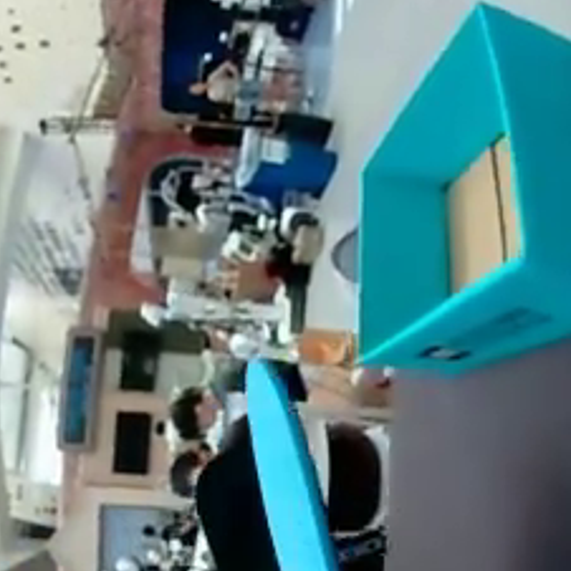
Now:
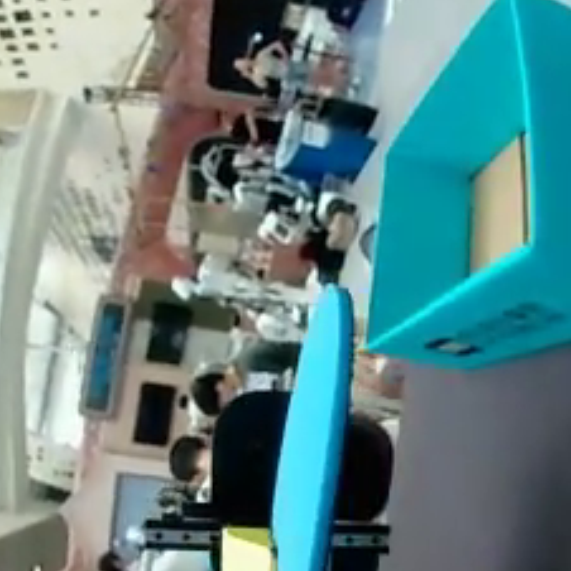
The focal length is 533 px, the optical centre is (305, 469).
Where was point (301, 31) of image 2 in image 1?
[252, 48]
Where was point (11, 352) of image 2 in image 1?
out of view
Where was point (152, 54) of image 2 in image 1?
[107, 81]
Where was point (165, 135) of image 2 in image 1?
[123, 162]
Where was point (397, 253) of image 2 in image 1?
[381, 269]
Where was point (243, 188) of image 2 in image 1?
[206, 209]
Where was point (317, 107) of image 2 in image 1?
[273, 123]
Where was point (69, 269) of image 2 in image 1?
[36, 303]
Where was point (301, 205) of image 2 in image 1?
[264, 223]
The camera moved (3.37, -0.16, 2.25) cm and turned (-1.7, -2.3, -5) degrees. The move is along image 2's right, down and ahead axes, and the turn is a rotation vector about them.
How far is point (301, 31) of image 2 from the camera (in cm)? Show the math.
Same point in image 1: (252, 48)
Lens distortion: too large to triangulate
Estimated depth ≈ 476.4 cm
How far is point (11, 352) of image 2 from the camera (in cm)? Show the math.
Same point in image 1: out of view, so can't triangulate
Estimated depth ≈ 634.4 cm
